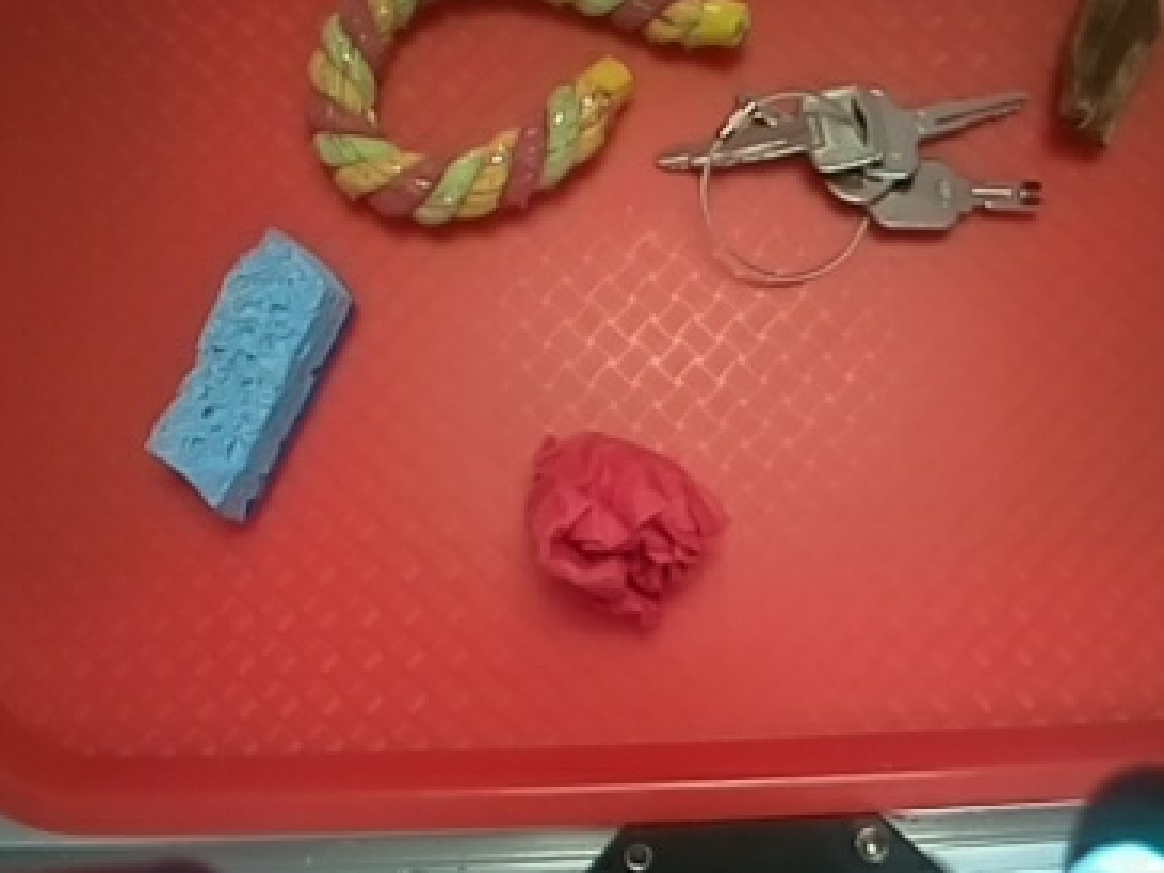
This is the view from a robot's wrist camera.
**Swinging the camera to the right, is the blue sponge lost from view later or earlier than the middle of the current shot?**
earlier

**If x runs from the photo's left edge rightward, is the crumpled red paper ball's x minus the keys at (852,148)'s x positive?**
no

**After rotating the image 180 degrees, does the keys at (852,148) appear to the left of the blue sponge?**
yes

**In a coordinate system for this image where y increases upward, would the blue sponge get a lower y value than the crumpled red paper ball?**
no

